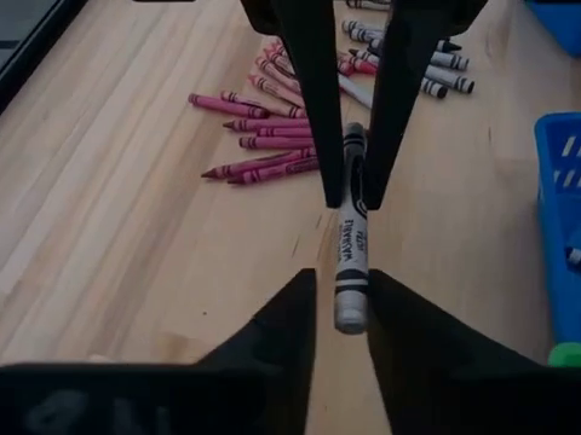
Which is nearer in depth, the spot at pixel column 149, row 202 or the spot at pixel column 184, row 386?
The spot at pixel column 184, row 386.
Say which is nearer to the lens: the spot at pixel column 144, row 40 or the spot at pixel column 554, row 92.
The spot at pixel column 554, row 92.
Depth-wise, which is further back, the spot at pixel column 424, row 99 or the spot at pixel column 495, row 160?
The spot at pixel column 424, row 99.
Estimate the camera's range to the spot at pixel column 173, row 276. A rough figure will do.
27 centimeters.
